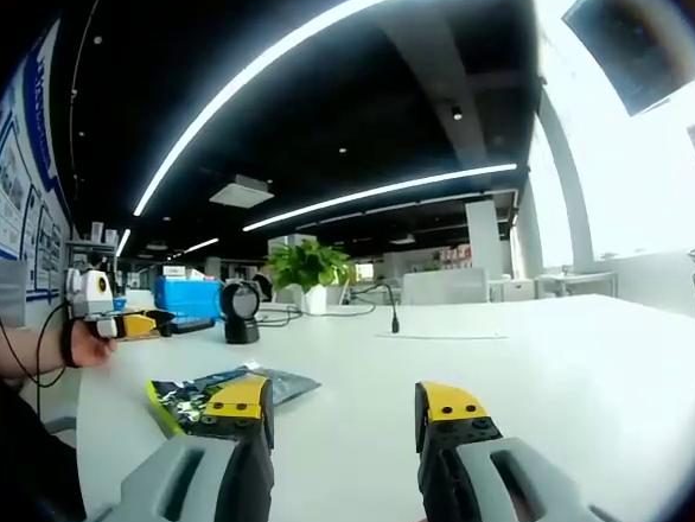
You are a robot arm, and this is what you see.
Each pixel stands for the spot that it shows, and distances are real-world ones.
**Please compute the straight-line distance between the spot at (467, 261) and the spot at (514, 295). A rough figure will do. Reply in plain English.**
9 feet or so.

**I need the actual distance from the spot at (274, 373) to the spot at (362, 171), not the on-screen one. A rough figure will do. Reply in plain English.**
The distance is about 13 feet.

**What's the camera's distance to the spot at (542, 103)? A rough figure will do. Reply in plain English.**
I'd estimate 5 feet.

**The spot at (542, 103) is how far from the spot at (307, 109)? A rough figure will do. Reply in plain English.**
They're about 9 feet apart.

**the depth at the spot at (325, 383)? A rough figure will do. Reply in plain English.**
Depth: 1 foot.

